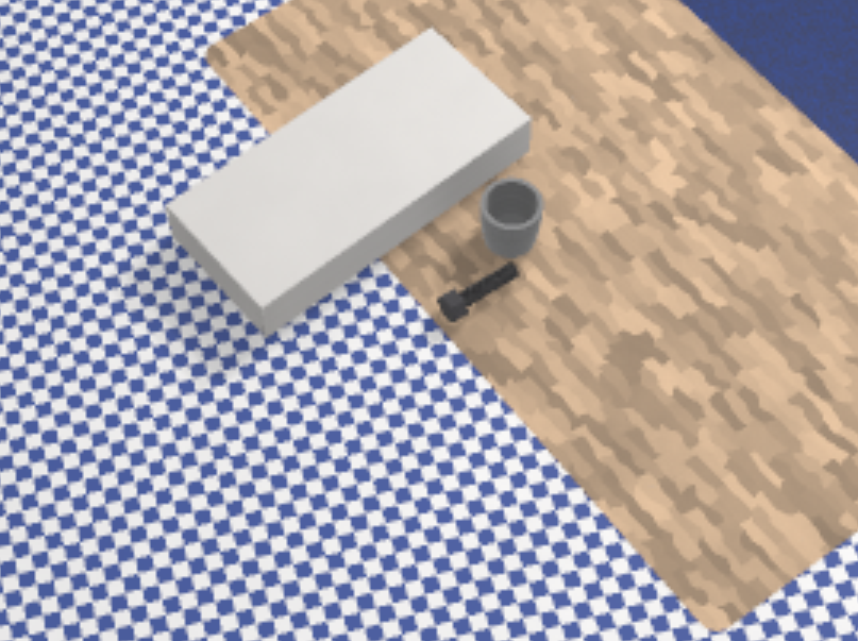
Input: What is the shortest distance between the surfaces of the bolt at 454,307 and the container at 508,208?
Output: 0.9 cm
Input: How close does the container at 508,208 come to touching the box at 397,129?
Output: 2.3 cm
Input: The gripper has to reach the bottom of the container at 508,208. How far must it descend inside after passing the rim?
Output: 3.4 cm
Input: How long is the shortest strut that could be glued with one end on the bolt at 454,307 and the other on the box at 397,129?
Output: 5.3 cm
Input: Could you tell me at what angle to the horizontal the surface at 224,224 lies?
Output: 0°
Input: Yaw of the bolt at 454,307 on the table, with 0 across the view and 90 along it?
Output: 35°
